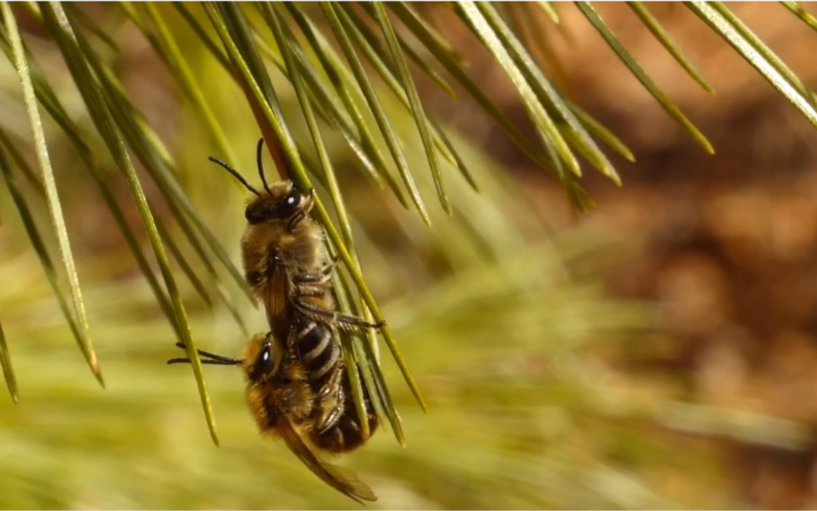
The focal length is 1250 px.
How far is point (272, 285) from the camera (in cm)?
5.6
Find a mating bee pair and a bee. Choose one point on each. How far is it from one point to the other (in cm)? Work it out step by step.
Mating bee pair: pixel (297, 335), depth ≈ 5.7 cm
Bee: pixel (305, 400), depth ≈ 6.1 cm
Gap in the image plane ≈ 0.3 cm
Depth gap = 6.1 - 5.7 = 0.4 cm
Distance = √(gap in the image plane² + depth gap²) = √(0.3² + 0.4²) = 0.5 cm
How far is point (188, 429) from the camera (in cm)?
7.6
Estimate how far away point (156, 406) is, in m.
0.08
